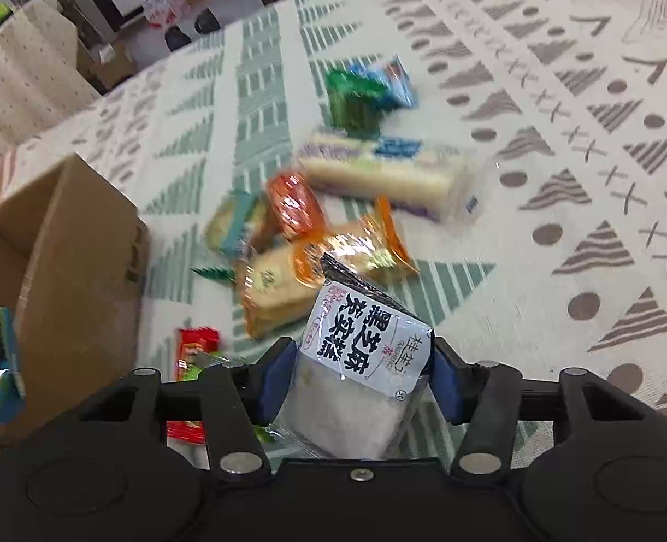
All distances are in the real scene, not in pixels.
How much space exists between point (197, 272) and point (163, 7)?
97.63 inches

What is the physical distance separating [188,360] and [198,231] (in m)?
0.114

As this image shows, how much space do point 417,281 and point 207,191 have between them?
0.195 metres

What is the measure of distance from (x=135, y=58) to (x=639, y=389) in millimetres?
2566

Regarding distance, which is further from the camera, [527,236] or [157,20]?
[157,20]

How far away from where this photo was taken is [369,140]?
0.832 ft

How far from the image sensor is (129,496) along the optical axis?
4.7cm

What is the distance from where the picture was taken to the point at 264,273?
218 mm

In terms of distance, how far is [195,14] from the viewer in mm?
1936

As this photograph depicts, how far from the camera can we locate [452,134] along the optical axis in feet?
0.852

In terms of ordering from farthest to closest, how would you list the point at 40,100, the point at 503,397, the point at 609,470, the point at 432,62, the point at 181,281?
the point at 40,100, the point at 432,62, the point at 181,281, the point at 503,397, the point at 609,470

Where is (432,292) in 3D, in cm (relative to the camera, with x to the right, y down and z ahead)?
(5.1, 1.1, 20.5)

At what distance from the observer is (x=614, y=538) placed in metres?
0.034

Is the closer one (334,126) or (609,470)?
(609,470)

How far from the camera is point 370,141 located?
254 millimetres

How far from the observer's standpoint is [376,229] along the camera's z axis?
0.689 ft

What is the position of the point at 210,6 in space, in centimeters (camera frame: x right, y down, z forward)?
(-74.7, -151.4, 193.2)

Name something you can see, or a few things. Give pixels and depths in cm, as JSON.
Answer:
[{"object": "red wrapper", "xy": [195, 352], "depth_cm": 22.0}, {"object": "orange packet", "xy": [296, 205], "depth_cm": 23.6}, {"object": "long white roll", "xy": [389, 177], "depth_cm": 22.6}, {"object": "teal cracker pack", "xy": [236, 221], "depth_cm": 25.8}, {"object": "green packet", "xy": [350, 101], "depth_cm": 26.7}]
